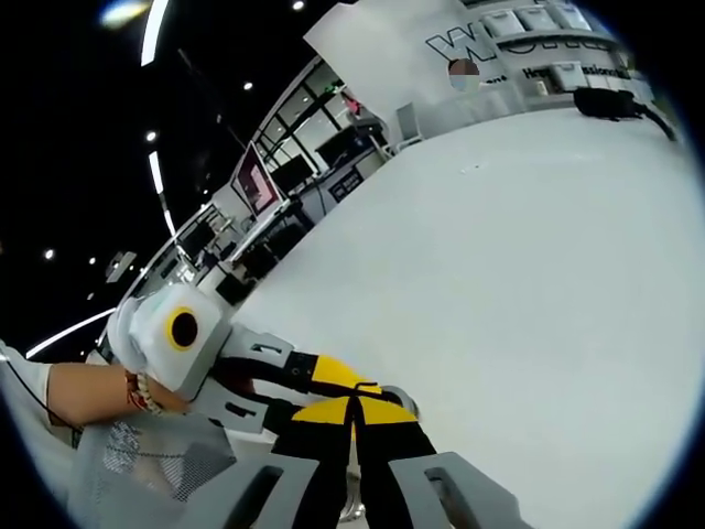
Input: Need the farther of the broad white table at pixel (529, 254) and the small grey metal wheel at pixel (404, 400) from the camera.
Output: the broad white table
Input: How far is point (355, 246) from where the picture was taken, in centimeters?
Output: approximately 40.3 centimeters
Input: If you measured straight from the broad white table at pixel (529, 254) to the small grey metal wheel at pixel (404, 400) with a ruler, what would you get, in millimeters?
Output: approximately 170 millimeters
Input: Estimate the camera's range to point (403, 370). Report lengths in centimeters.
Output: approximately 17.1 centimeters
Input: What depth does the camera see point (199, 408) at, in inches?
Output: approximately 4.8 inches
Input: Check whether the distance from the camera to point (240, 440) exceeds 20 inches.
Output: no
